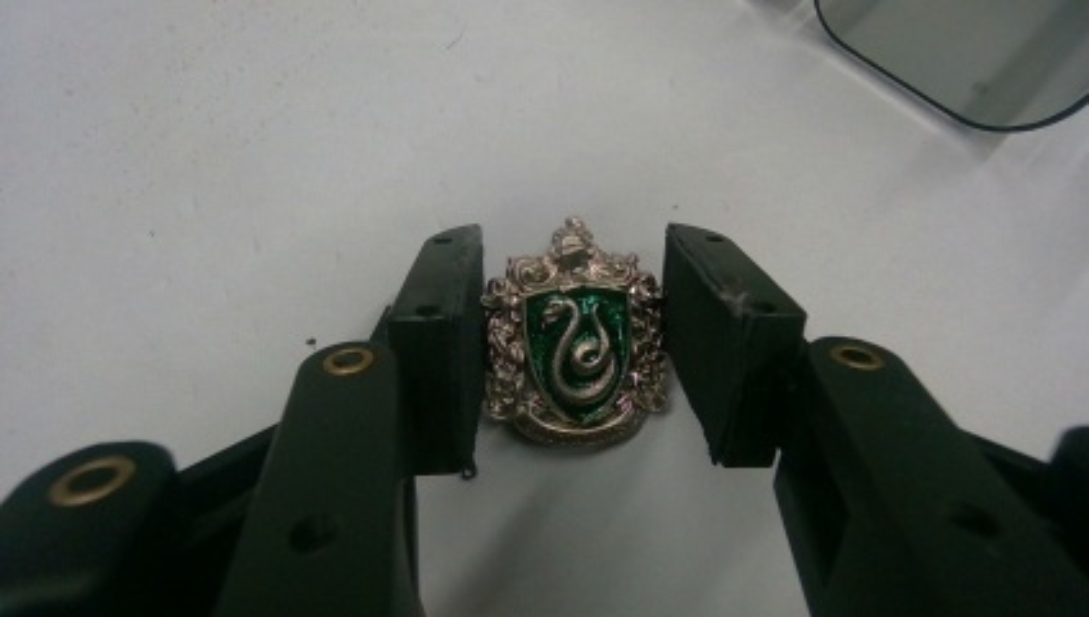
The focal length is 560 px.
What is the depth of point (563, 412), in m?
0.09
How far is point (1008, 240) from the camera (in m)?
0.12
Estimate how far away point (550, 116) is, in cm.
12.8
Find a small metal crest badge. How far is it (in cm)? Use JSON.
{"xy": [576, 374], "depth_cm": 9.0}
